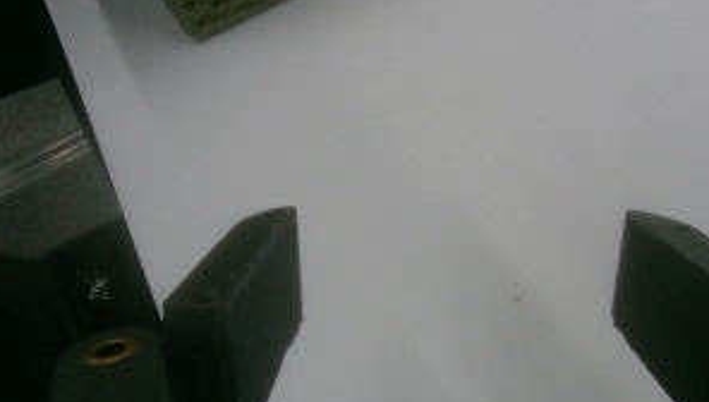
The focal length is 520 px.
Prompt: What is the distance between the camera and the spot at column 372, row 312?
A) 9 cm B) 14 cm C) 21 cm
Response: C)

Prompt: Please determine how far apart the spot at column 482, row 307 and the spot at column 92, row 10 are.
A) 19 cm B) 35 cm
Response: B)

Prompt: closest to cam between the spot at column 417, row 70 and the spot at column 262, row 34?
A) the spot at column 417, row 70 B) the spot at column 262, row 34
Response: A)

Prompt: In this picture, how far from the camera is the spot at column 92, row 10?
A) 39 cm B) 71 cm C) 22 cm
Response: A)

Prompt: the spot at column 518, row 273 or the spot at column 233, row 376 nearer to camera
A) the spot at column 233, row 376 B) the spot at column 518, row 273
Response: A)

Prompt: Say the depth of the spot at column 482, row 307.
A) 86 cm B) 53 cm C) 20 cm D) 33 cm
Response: C)

